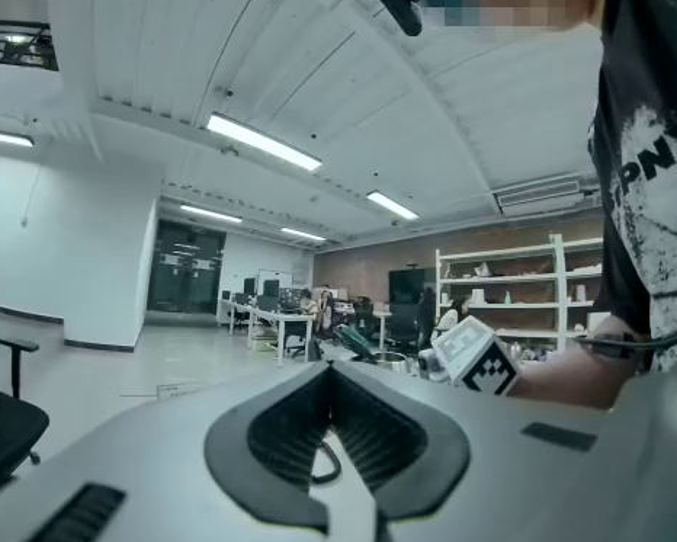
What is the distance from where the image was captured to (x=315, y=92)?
1.64 m

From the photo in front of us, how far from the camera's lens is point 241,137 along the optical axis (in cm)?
169.6

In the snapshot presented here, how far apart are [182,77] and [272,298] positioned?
3007 mm

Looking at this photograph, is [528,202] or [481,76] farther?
[528,202]

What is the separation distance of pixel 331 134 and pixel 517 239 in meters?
3.55

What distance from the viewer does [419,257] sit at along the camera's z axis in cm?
444.3

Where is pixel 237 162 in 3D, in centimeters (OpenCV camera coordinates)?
(-146.6, -157.6, 276.4)

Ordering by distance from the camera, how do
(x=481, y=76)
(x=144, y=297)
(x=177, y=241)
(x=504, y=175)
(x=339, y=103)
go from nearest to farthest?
(x=481, y=76)
(x=339, y=103)
(x=504, y=175)
(x=144, y=297)
(x=177, y=241)

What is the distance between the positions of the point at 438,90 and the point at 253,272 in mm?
5145

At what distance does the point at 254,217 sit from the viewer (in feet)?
15.01

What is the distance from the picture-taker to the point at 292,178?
114.49 inches

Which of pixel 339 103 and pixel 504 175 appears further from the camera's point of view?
pixel 504 175

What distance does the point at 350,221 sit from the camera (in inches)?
197.63

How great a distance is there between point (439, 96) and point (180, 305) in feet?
20.30

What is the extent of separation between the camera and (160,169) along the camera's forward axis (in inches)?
104.57

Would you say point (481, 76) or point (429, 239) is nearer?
point (481, 76)

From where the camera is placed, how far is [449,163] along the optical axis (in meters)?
2.59

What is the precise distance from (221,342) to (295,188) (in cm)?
331.2

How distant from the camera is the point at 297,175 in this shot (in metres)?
2.96

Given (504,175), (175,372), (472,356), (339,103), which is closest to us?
(472,356)

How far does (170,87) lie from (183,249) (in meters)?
4.08

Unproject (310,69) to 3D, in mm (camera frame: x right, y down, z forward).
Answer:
(-222, -1686, 1390)

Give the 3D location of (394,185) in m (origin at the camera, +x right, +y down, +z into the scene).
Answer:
(0.911, -1.371, 3.307)
